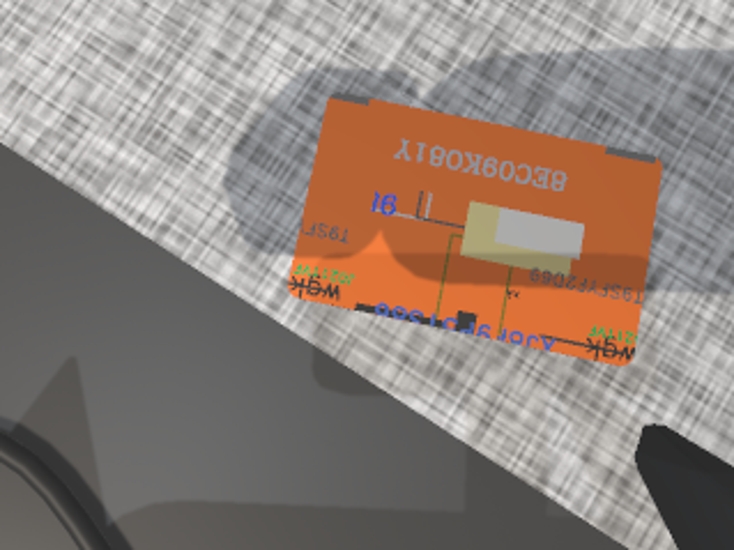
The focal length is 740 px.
Query: Find the depth of the spot at pixel column 35, row 293. [centimetres] Digits only.
Result: 18
Query: Estimate the camera's range to the card at column 477, row 228. [centimetres] Digits only.
Result: 19
Query: At what distance from the camera does the spot at pixel column 187, row 270 appear (centimetres)? Digits only.
Result: 18
Query: Guess how far the spot at pixel column 544, row 123 is from the lens. [centimetres] Digits only.
Result: 20
Query: Find the real distance, not the image one, between the card at column 477, row 228 and the spot at pixel column 661, row 49. [centimetres] Digits only.
Result: 7
